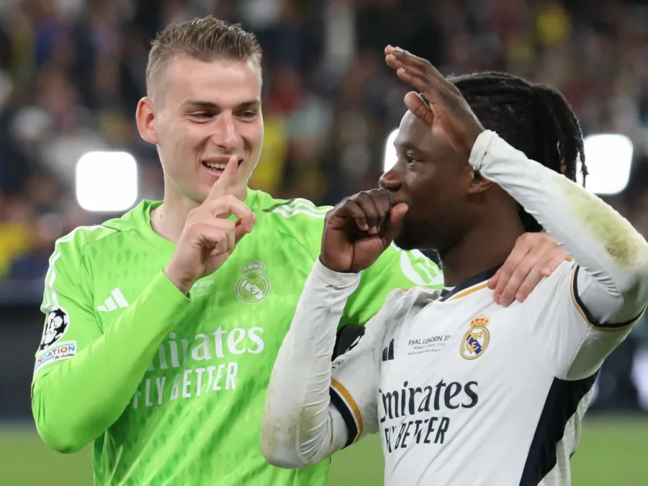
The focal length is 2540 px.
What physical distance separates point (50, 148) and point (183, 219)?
21275 millimetres

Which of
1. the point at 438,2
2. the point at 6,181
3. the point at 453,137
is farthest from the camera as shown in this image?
the point at 438,2

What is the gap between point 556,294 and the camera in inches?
226

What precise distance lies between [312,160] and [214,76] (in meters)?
21.4

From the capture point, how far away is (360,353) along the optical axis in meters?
6.55

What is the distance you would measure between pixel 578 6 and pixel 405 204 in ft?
98.1

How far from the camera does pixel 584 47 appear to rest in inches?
1283

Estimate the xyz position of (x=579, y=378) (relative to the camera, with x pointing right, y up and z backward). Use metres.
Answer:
(0.58, -0.31, -5.76)

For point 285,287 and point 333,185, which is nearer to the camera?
point 285,287

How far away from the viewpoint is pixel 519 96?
6.43m

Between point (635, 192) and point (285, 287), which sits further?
point (635, 192)

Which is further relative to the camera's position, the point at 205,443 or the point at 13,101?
the point at 13,101

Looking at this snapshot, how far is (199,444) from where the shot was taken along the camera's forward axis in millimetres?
6596

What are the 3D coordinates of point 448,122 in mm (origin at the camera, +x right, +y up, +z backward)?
(277, 269, -5643)

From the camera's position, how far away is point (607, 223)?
5246mm

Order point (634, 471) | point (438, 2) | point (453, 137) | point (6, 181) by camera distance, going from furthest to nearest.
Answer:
1. point (438, 2)
2. point (6, 181)
3. point (634, 471)
4. point (453, 137)

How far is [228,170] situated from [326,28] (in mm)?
26001

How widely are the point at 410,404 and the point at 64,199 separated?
71.9 feet

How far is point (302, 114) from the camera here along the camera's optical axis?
29.7 meters

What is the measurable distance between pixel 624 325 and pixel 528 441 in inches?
18.3

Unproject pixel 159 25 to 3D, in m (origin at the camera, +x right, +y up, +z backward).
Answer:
(-2.04, 2.70, -31.55)

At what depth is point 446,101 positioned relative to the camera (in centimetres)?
564

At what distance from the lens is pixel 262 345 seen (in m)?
6.76
